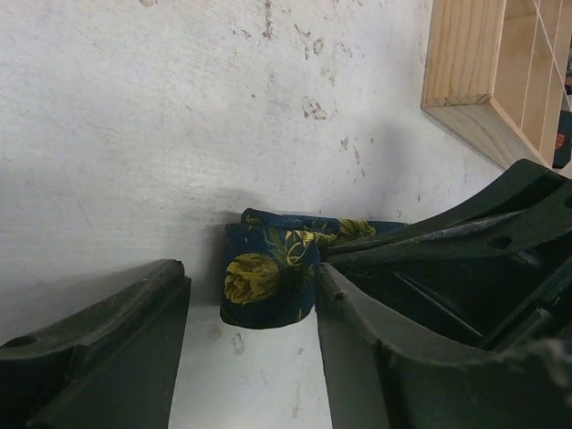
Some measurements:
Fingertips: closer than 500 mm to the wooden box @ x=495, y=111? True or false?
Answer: true
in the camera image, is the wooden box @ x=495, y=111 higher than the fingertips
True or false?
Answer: true
